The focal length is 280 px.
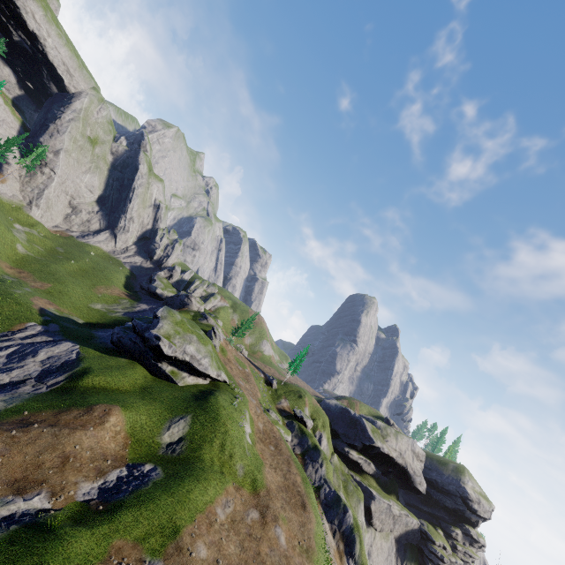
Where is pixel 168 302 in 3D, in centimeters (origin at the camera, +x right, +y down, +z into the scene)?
(-2489, 432, 6150)

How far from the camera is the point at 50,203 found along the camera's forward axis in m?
66.1

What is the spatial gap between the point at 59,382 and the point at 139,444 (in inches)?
414

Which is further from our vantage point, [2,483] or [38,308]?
[38,308]

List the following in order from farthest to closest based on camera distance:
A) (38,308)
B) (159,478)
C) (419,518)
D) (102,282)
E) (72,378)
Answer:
(419,518) → (102,282) → (38,308) → (72,378) → (159,478)

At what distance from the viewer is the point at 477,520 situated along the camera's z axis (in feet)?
208

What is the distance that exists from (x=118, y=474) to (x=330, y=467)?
33.4 meters

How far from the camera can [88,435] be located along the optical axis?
21.8 m

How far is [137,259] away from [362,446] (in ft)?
232

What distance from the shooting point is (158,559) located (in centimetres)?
1578

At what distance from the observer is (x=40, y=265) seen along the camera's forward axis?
51.8m

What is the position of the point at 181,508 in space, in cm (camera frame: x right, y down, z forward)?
(-686, 1531, 1917)

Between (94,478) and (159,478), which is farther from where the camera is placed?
(159,478)

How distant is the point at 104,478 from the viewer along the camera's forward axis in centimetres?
1969

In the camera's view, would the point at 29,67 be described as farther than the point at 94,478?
Yes

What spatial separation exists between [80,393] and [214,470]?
1425 cm

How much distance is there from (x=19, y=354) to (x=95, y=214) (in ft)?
188

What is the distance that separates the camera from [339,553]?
32969 mm

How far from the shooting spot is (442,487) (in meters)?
64.6

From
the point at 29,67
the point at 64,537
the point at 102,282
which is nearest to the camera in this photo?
the point at 64,537

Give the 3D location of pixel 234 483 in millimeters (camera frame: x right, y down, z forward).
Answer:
(-4268, 17818, 25062)

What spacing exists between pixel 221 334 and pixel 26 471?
39819 mm

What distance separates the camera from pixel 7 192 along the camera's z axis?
58938mm
